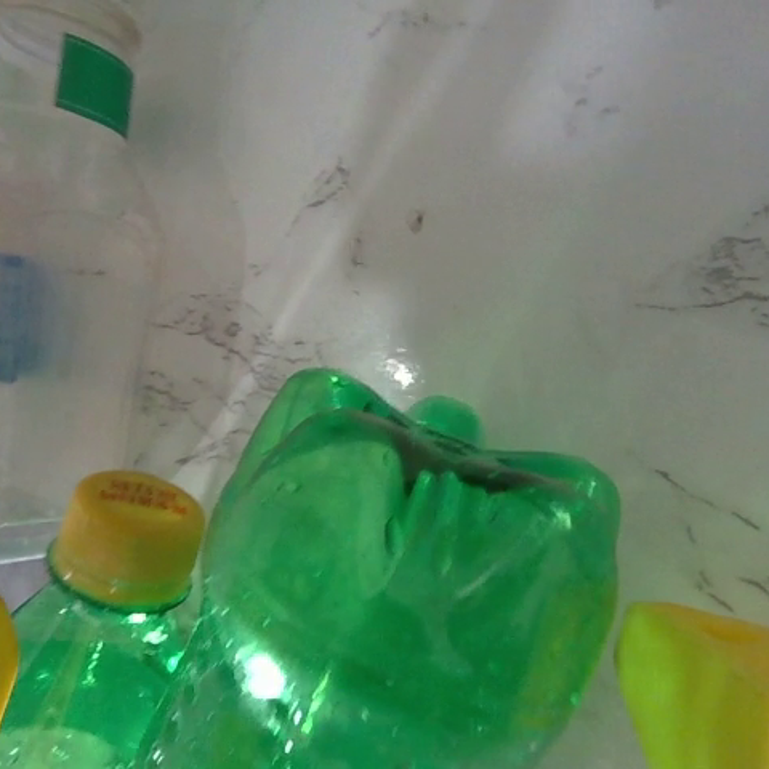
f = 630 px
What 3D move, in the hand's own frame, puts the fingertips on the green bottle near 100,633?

Left: 4.4 centimeters, down: 2.6 centimeters and forward: 2.5 centimeters

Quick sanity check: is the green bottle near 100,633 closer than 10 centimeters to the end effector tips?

Yes

